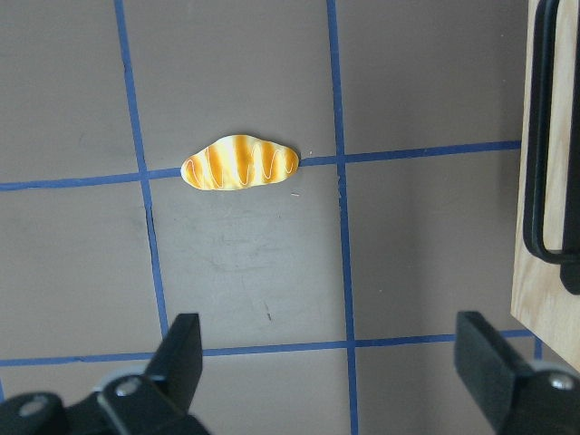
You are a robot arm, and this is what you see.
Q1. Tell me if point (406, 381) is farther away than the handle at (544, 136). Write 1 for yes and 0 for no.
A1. 1

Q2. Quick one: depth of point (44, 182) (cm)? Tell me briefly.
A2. The depth is 52.0 centimeters.

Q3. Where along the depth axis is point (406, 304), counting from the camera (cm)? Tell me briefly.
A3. Close to 53.9 centimeters.

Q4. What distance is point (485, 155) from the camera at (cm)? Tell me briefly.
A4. Maybe 50.0 centimeters.

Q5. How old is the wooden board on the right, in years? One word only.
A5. Unknown

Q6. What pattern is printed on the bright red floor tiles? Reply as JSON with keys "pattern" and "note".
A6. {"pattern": null, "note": "the tiles are plain grey, not bright red"}

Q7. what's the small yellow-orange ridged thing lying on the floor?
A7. a toy croissant or bread roll

